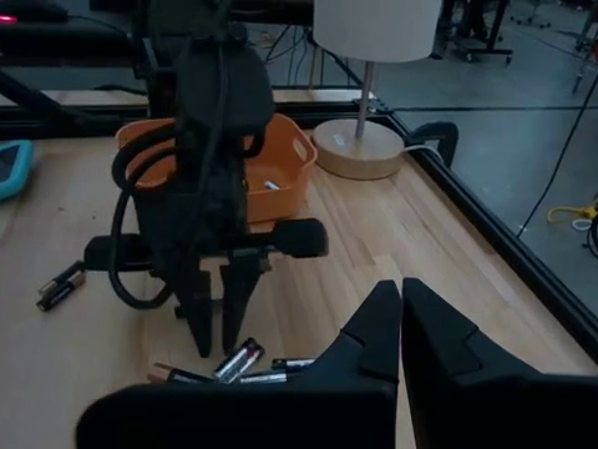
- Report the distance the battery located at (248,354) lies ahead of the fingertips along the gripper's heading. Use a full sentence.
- Measured along the approach axis, the fingertips are short of the battery located at (248,354) by 177 mm.
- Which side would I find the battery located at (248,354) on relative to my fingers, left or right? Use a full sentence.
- To reach the battery located at (248,354), the hand has to go left.
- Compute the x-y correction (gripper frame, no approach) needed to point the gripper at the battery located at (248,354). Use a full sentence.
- The alignment correction needed for the battery located at (248,354) in the gripper's own frame is 94 mm left and 159 mm down.
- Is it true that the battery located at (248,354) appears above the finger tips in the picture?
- No.
